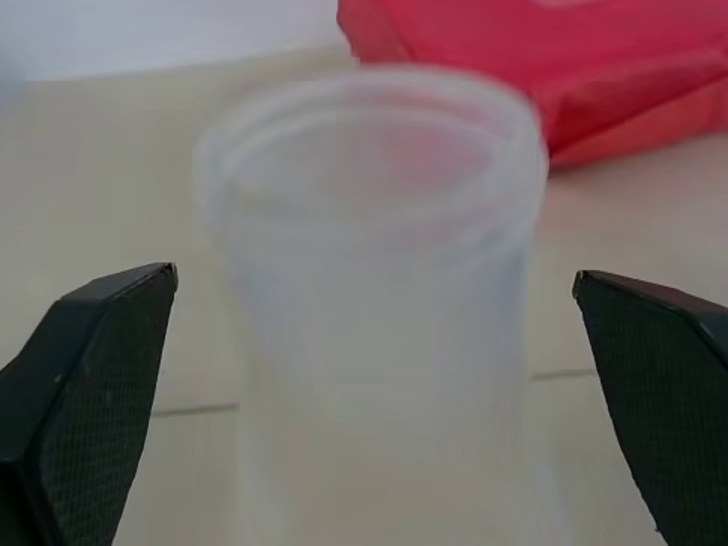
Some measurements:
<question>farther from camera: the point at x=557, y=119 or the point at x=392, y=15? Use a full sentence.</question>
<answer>Measured from the camera, the farther of the point at x=557, y=119 and the point at x=392, y=15 is the point at x=392, y=15.</answer>
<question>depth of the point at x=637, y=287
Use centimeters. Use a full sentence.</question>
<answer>The camera is separated from the point at x=637, y=287 by 8.9 cm.</answer>
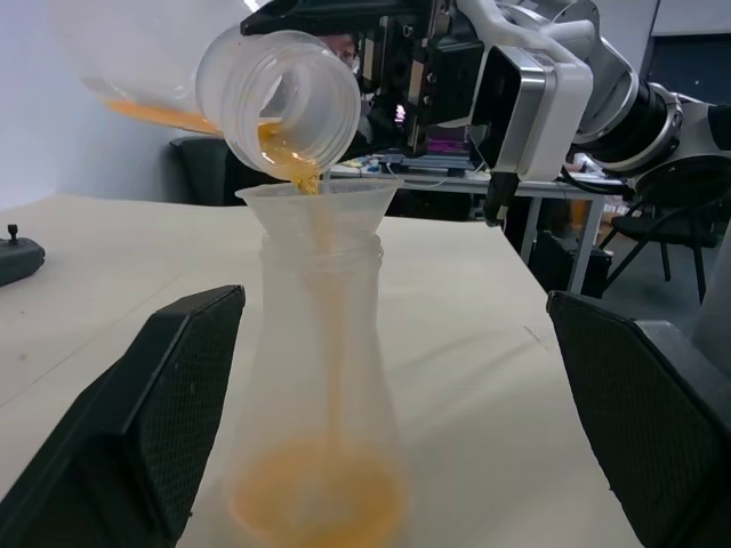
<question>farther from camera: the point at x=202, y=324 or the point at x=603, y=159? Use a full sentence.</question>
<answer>Measured from the camera, the farther of the point at x=202, y=324 and the point at x=603, y=159 is the point at x=603, y=159.</answer>
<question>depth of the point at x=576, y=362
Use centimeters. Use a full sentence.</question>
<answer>The camera is separated from the point at x=576, y=362 by 9.0 cm.</answer>
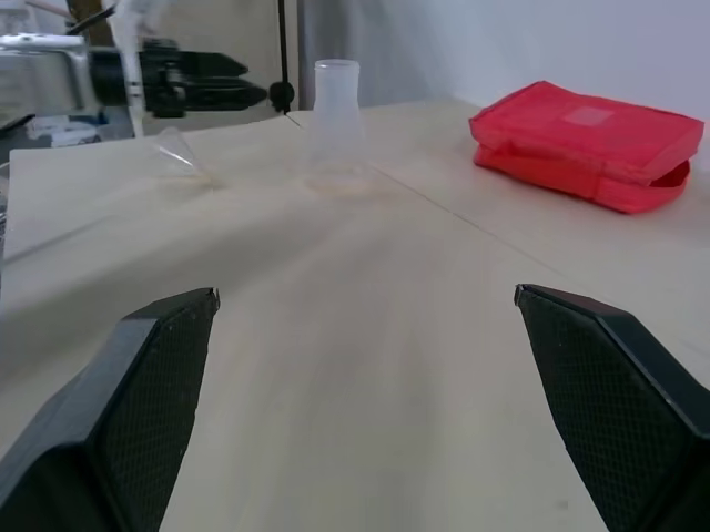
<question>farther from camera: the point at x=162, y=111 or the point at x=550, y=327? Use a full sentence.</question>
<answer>Measured from the camera, the farther of the point at x=162, y=111 and the point at x=550, y=327 is the point at x=162, y=111.</answer>
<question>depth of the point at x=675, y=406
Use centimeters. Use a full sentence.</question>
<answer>The camera is separated from the point at x=675, y=406 by 5.8 cm.</answer>
